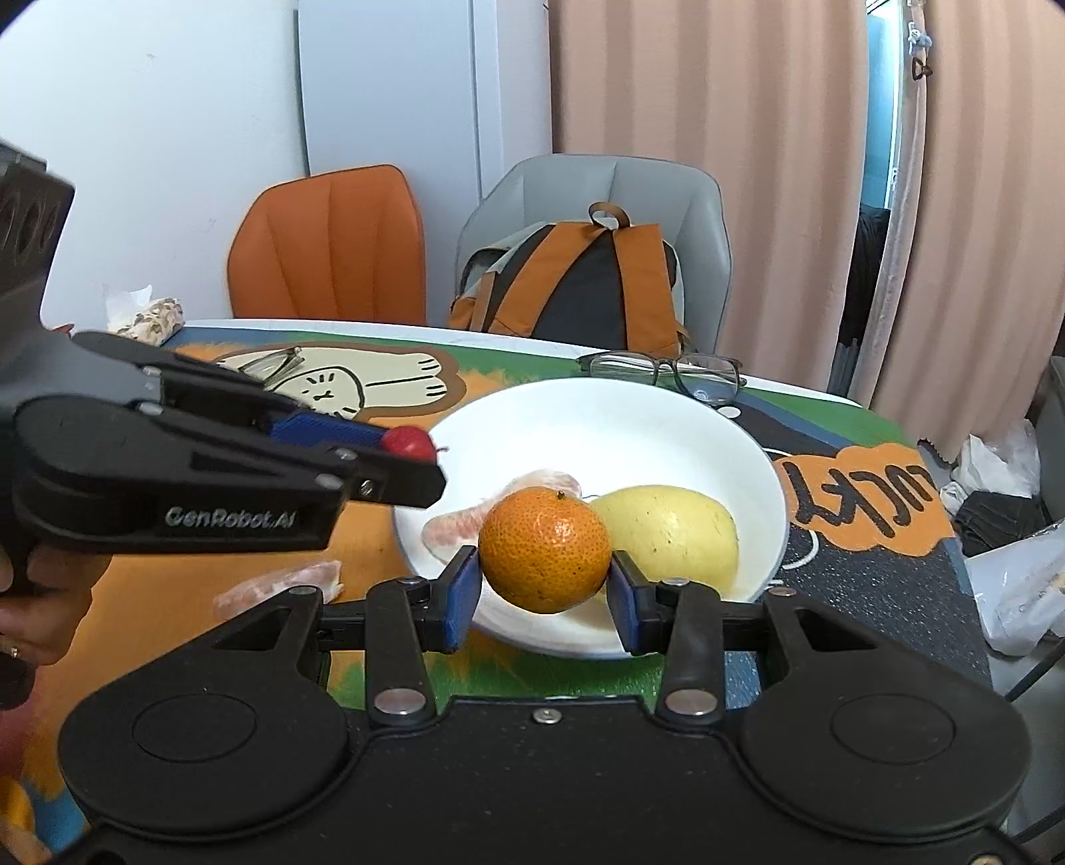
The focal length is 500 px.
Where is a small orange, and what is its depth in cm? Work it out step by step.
Pixel: (545, 545)
Edge pixels: (527, 609), (559, 492)
Span in pixels = √((559 − 527)² + (609 − 492)²) = 121 px
Physical span ≈ 3.3 cm
Depth = focal length × physical span ÷ span in pixels = 500 × 3.3 ÷ 121 = 13.6 cm
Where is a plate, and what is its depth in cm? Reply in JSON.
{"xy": [608, 434], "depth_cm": 32.1}
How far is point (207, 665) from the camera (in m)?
0.055
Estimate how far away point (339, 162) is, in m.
1.001
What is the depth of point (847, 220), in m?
1.100
